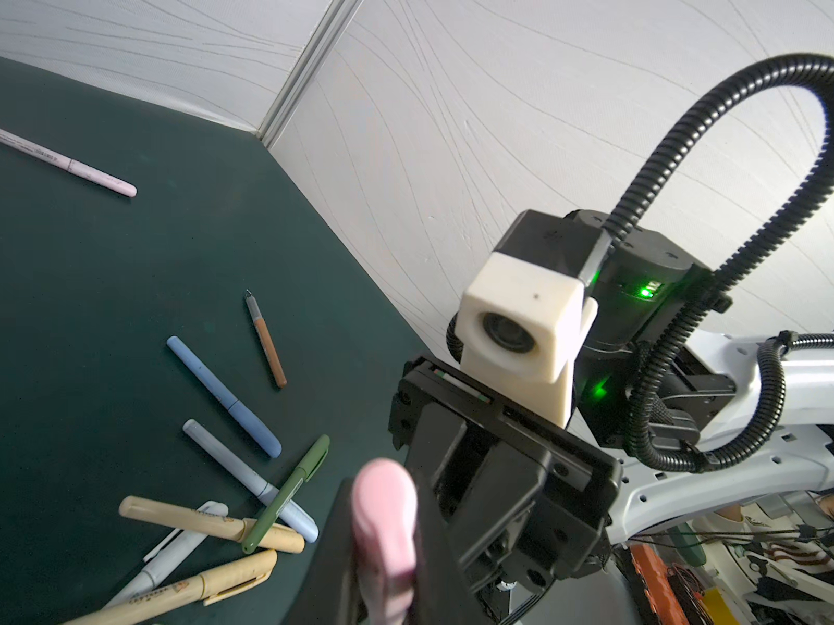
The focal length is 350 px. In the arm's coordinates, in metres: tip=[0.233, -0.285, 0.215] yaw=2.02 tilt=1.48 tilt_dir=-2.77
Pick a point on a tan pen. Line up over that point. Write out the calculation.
Tan pen: at (137, 509)
Going straight down, the gripper lands at: (373, 502)
Error right in the image ≈ -0.030 m
Error up in the image ≈ 0.060 m
Image right, in the arm's axes = (cos(yaw), sin(yaw)) = (cos(2.02), sin(2.02)) = (-0.434, 0.901)
Image up, in the arm's axes = (-sin(yaw), cos(yaw)) = (-0.901, -0.434)
Move = error right * image right + error up * image up = -0.030 * (-0.434, 0.901) + 0.060 * (-0.901, -0.434) = (-0.041, -0.053) m
Target = tip + move = (0.233, -0.285) + (-0.041, -0.053) = (0.192, -0.338) m
Distance to move = sqrt((-0.041)^2 + (-0.053)^2) = 0.067 m
Lined up already (within 0.02 m)? 0.067 >= 0.02, so no
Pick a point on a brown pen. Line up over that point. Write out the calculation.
Brown pen: at (249, 298)
Going straight down, the gripper lands at: (373, 502)
Error right in the image ≈ -0.024 m
Error up in the image ≈ 0.302 m
Image right, in the arm's axes = (cos(yaw), sin(yaw)) = (cos(2.02), sin(2.02)) = (-0.434, 0.901)
Image up, in the arm's axes = (-sin(yaw), cos(yaw)) = (-0.901, -0.434)
Move = error right * image right + error up * image up = -0.024 * (-0.434, 0.901) + 0.302 * (-0.901, -0.434) = (-0.262, -0.153) m
Target = tip + move = (0.233, -0.285) + (-0.262, -0.153) = (-0.029, -0.438) m
Distance to move = sqrt((-0.262)^2 + (-0.153)^2) = 0.303 m
Lined up already (within 0.02 m)? 0.303 >= 0.02, so no
